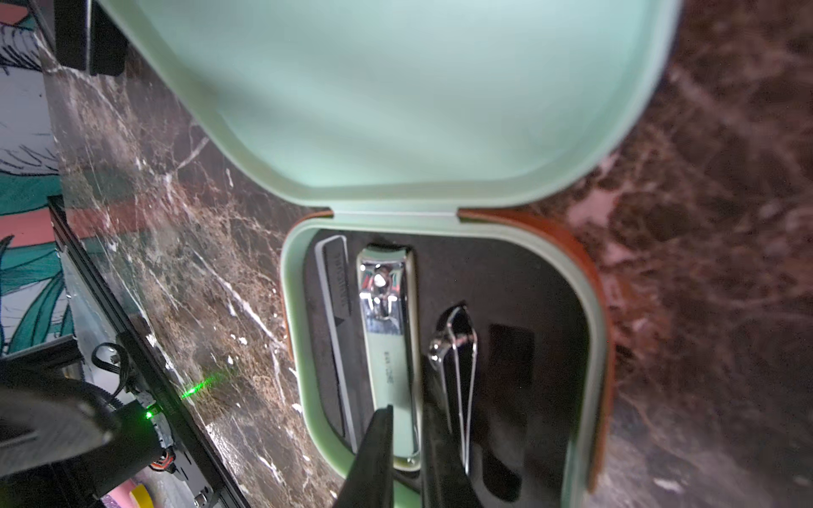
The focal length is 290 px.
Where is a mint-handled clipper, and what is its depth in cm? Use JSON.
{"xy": [385, 265], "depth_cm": 8.8}
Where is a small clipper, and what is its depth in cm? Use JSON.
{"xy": [453, 346], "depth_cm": 8.8}
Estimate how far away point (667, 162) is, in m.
0.062
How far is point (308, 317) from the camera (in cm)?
12.4
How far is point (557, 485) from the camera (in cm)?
9.0
